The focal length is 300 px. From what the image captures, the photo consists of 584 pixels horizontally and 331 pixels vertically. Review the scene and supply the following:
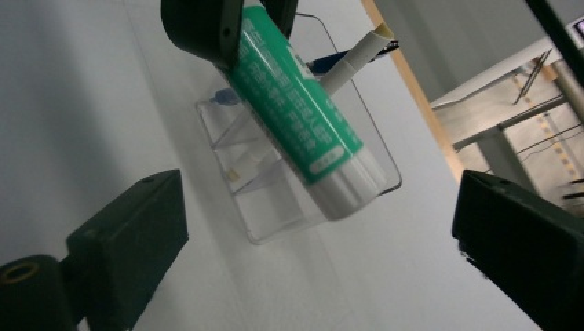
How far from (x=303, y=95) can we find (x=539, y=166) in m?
3.643

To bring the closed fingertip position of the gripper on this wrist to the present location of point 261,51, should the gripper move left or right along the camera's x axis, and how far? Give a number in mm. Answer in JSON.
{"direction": "left", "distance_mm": 18}

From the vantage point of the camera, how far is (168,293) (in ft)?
0.602

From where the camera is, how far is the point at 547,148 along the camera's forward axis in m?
3.133

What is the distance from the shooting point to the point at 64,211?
169 mm

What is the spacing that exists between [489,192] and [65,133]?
0.219 metres

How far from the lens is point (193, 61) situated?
0.846 feet

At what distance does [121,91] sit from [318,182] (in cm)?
18.6

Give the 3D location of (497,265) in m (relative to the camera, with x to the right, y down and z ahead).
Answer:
(0.052, 0.025, 0.074)

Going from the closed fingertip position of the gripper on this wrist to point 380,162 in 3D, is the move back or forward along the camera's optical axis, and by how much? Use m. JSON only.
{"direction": "forward", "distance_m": 0.080}

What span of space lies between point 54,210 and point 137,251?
0.141 metres

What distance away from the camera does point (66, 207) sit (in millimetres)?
170

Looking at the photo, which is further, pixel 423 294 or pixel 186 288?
pixel 423 294

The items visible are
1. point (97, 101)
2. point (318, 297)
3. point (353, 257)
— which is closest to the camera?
point (97, 101)

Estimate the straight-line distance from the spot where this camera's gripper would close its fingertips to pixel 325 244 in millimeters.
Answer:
170

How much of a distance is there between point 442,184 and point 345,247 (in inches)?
9.13

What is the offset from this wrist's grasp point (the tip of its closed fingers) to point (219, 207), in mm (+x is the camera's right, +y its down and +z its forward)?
(-62, 25, 111)

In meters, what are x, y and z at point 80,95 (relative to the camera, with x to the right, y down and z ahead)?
(-0.139, -0.045, 0.195)

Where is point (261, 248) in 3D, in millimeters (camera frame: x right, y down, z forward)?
(-23, 64, 230)

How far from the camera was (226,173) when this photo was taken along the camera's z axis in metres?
0.236

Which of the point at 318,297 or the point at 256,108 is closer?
the point at 256,108

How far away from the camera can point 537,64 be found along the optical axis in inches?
140.75

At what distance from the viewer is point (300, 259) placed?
248 mm

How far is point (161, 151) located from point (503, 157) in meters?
1.760

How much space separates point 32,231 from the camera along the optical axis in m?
0.158

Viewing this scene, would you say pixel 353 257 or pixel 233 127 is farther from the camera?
pixel 353 257

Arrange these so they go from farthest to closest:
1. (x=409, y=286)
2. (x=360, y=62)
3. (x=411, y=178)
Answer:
(x=411, y=178) → (x=409, y=286) → (x=360, y=62)
